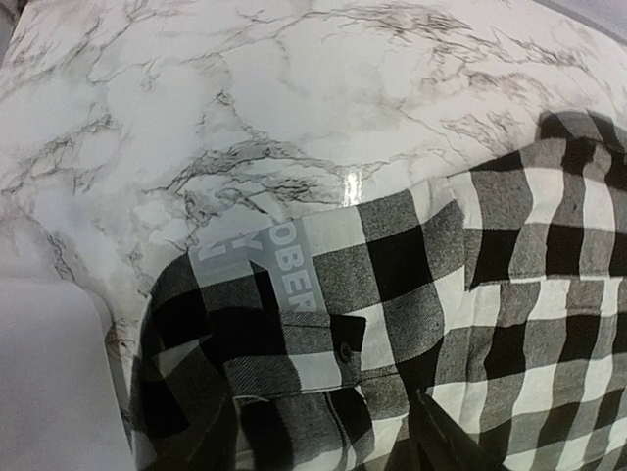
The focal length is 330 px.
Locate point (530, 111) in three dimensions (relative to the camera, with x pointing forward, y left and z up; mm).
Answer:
(212, -168, 104)

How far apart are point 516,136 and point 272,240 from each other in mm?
194

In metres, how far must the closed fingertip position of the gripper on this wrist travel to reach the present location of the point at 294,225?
0.123

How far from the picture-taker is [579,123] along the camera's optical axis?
19.3cm

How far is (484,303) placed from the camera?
0.669 ft

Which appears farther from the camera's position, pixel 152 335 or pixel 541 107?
pixel 541 107

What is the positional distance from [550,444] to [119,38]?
0.492 m

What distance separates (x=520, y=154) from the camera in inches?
7.45

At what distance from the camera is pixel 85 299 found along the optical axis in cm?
16.0

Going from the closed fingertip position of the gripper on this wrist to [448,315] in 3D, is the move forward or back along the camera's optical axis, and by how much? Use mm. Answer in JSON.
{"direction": "forward", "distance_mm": 93}

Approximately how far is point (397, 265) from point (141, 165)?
0.178 metres

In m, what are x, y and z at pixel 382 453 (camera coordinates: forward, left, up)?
(0.190, -0.042, -0.142)

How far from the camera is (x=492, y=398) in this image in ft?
0.656

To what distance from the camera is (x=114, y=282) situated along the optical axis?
0.624 ft

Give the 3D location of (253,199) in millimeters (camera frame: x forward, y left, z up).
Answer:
(198, 40, 26)

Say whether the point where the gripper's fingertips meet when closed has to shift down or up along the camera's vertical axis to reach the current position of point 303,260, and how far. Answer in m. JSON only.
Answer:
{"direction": "up", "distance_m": 0.042}

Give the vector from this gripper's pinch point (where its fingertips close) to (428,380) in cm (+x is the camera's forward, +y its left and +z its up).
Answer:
(10.3, -7.0, -3.7)

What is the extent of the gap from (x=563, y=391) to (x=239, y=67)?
352mm

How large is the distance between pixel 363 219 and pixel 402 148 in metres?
0.054

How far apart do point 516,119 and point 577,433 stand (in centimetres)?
28.2

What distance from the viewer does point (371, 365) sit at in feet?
0.635

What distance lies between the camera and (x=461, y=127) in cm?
20.8

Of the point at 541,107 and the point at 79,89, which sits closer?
the point at 79,89

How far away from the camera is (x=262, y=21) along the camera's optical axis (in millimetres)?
202

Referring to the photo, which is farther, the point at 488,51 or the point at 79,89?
the point at 488,51
